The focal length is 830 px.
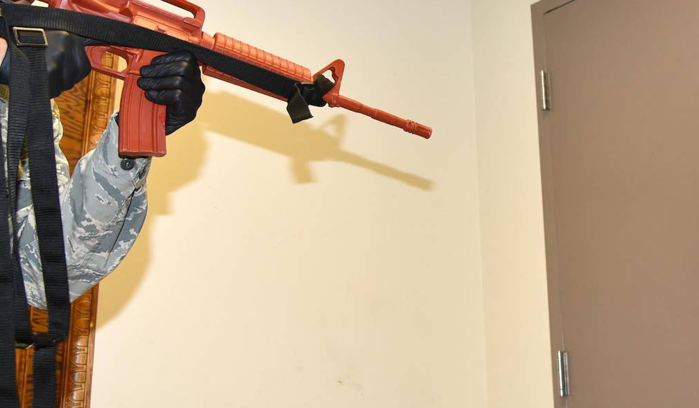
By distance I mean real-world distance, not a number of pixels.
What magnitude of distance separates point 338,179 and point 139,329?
0.79 m

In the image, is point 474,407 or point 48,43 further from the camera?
point 474,407

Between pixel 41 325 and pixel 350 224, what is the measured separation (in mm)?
973

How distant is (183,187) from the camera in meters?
2.54

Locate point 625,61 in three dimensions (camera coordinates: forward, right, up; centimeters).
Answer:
(250, 87, 45)

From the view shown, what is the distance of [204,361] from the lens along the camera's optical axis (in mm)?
2502

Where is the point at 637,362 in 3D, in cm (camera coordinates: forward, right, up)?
(240, 85, -47)

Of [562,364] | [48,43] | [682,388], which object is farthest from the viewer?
[562,364]

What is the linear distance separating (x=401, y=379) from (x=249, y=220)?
0.74 metres

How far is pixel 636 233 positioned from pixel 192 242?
132 centimetres

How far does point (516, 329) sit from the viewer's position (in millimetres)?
2891

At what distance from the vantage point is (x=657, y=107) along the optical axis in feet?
7.80

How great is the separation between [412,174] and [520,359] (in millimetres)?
753

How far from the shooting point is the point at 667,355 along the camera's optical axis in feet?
7.57

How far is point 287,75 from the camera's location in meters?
1.89

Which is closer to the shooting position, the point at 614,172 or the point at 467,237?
the point at 614,172

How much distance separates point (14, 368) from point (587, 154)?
1.82m

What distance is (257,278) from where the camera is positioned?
103 inches

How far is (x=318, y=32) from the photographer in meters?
2.88

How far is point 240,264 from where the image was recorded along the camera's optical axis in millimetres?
2605

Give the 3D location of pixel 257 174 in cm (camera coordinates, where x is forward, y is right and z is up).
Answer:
(268, -28, 9)

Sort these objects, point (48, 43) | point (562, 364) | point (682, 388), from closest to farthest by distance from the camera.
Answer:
point (48, 43) < point (682, 388) < point (562, 364)
